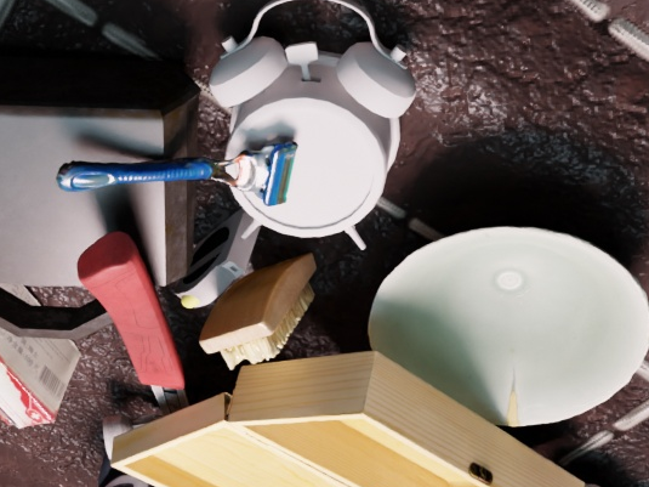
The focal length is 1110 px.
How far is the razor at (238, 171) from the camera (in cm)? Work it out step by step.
Edges: (57, 173), (292, 173)
Physical size across the line of sight ≈ 13.6 cm
Size in pixels = 292 − 57 = 235 px
Depth = focal length × physical size / size in pixels = 1110 × 13.6 / 235 = 64.2 cm
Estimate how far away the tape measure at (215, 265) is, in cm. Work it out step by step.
Edges: (175, 295), (259, 225)
Physical size across the line of sight ≈ 7.5 cm
Size in pixels = √((259 − 175)² + (295 − 225)²) = 109 px
Depth = focal length × physical size / size in pixels = 1110 × 7.5 / 109 = 76.4 cm
